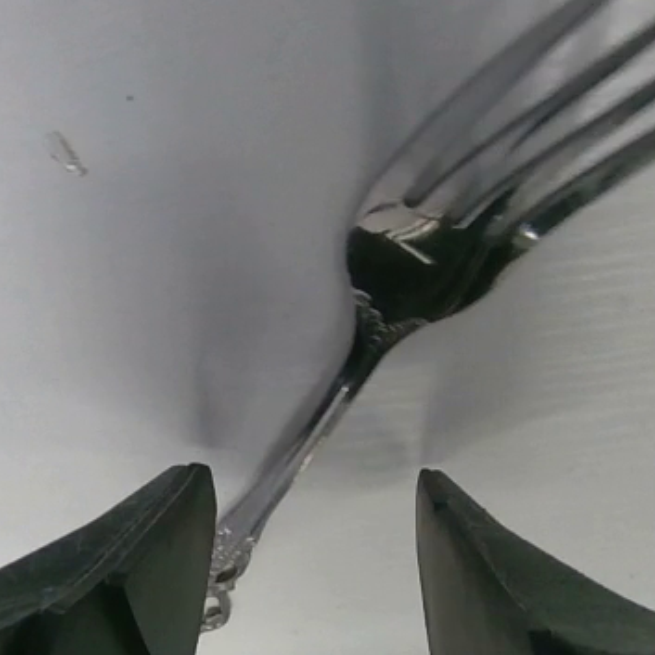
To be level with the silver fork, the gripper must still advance 11 mm.
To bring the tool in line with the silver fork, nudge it right.
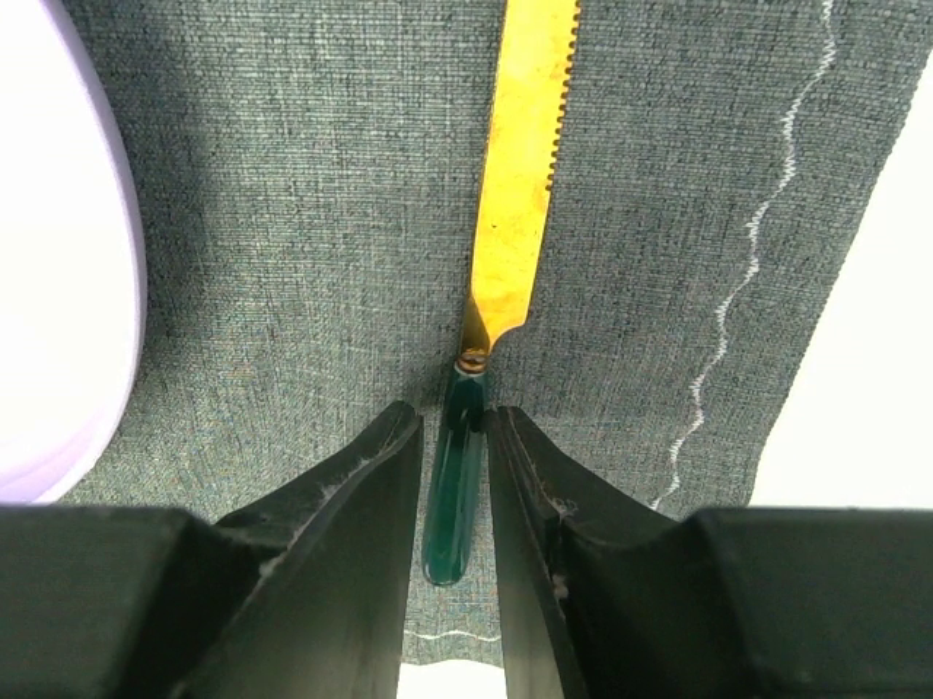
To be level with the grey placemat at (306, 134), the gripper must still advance 31 mm.
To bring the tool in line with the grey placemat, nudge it left.
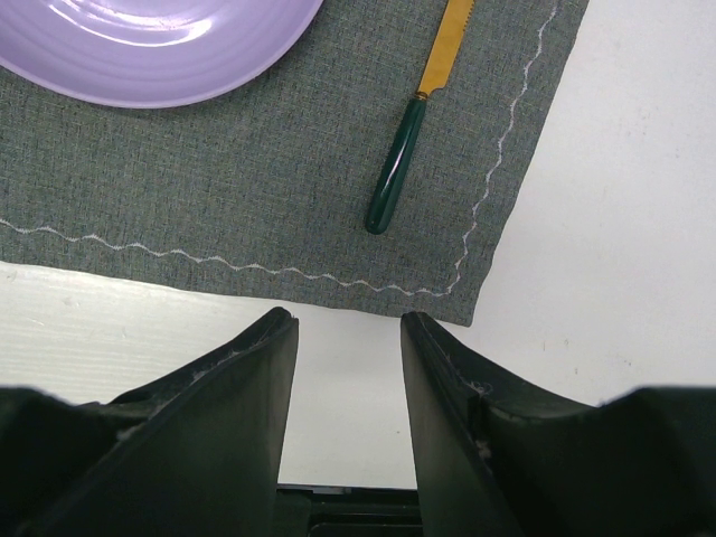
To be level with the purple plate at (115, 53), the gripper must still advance 135 mm.
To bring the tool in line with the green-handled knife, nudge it right.
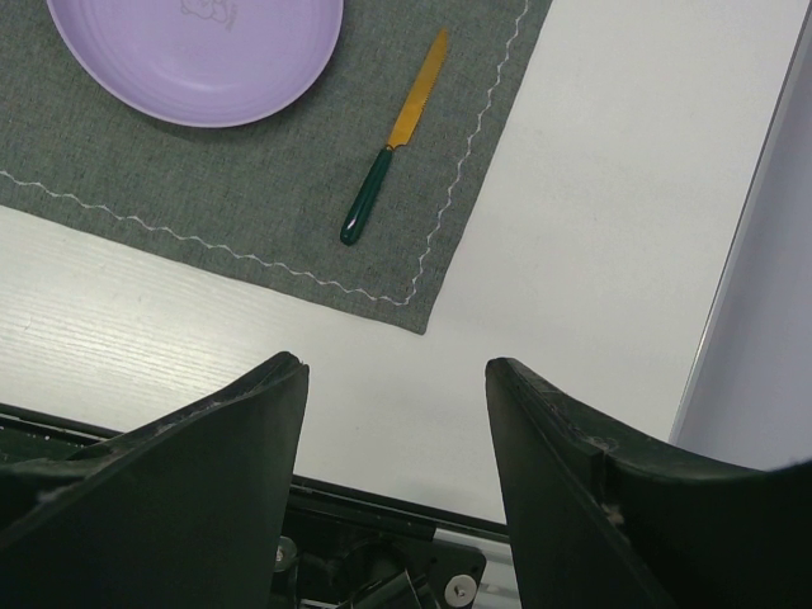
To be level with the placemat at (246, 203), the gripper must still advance 223 mm.
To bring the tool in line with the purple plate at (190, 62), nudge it left.
